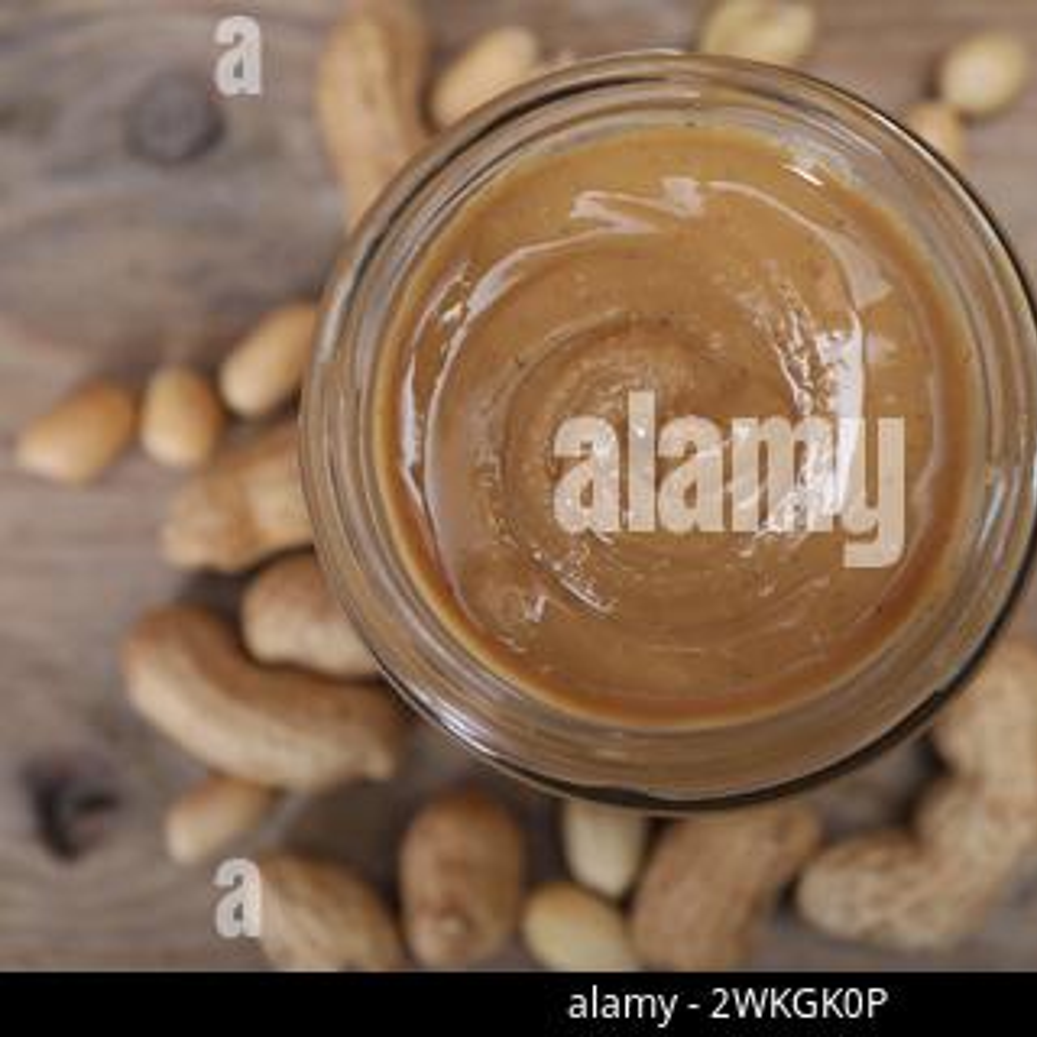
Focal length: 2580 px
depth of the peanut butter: 24.8 cm.
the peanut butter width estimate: 5.8 cm.
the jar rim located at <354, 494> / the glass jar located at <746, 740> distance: 4.6 cm.
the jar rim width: 7.4 cm.
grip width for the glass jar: 7.5 cm.
